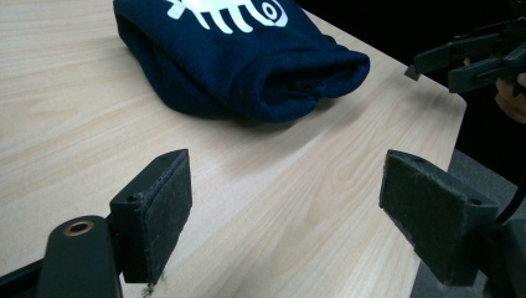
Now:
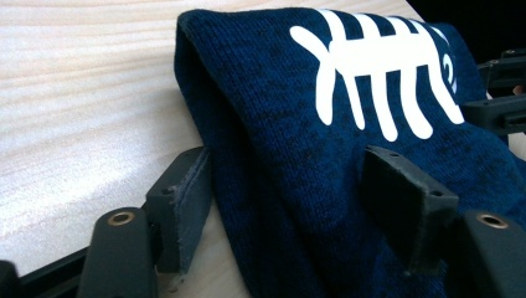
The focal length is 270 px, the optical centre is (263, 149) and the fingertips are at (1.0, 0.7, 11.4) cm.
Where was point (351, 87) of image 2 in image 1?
[199, 16]
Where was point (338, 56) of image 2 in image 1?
[187, 3]
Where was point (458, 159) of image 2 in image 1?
[267, 35]
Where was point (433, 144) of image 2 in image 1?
[254, 33]
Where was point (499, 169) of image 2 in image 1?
[288, 35]
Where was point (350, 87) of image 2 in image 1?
[198, 16]
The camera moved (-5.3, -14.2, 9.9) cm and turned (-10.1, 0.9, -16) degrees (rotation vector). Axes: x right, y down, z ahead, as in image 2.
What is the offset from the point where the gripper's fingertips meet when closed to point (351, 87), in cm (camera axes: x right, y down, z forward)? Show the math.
Match in image 1: (199, 16)
Lens distortion: small
Corrected for the turn = (199, 16) rotated by (10.1, -0.9, 16) degrees = (238, -65)
Disparity in y = -65 - 87 = -152 px
Pixels from centre = -65 - 149 = -214 px
Depth = (focal length * move down - pixels from centre * move ahead) / disparity = (270 * (-14.2) - (-214) * 9.9) / (-152) = (-3834 - (-2118.6)) / (-152) = -1715.4 / (-152) = 11.3 cm
Right of the camera = (x - centre x) * depth / focal length = (351 - 263) * 11.3 / 270 = 3.7 cm
Down from the camera = (y - centre y) * depth / focal length = (87 - 149) * 11.3 / 270 = -2.6 cm
From the fingertips = (right, down, depth) - fingertips = (3.7, -2.6, 11.3) - (1.0, 0.7, 11.4) = (2.7, -3.3, -0.1) cm
Between the fingers? no
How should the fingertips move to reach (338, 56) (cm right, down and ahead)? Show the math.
Match in image 1: (187, 3)
Lens distortion: small
Corrected for the turn = (187, 3) rotated by (10.1, -0.9, 16) degrees = (228, -85)
Disparity in y = -85 - 56 = -141 px
Pixels from centre = -85 - 149 = -234 px
Depth = (focal length * move down - pixels from centre * move ahead) / disparity = (270 * (-14.2) - (-234) * 9.9) / (-141) = (-3834 - (-2316.6)) / (-141) = -1517.4 / (-141) = 10.8 cm
Right of the camera = (x - centre x) * depth / focal length = (338 - 263) * 10.8 / 270 = 3.0 cm
Down from the camera = (y - centre y) * depth / focal length = (56 - 149) * 10.8 / 270 = -3.7 cm
From the fingertips = (right, down, depth) - fingertips = (3.0, -3.7, 10.8) - (1.0, 0.7, 11.4) = (2.0, -4.4, -0.6) cm
Between the fingers? no
